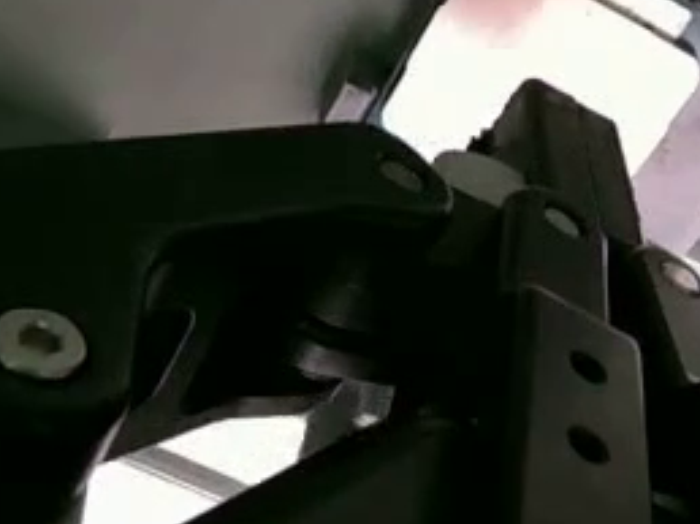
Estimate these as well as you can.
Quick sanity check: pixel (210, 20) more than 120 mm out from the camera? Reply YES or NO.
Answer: YES
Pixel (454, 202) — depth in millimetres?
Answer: About 127 mm
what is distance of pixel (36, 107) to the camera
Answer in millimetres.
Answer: About 206 mm
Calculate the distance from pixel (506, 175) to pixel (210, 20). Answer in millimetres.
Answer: About 73 mm
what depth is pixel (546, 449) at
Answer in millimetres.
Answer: About 82 mm
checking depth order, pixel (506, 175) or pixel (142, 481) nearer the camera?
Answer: Pixel (506, 175)
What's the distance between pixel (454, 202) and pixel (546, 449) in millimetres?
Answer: About 50 mm
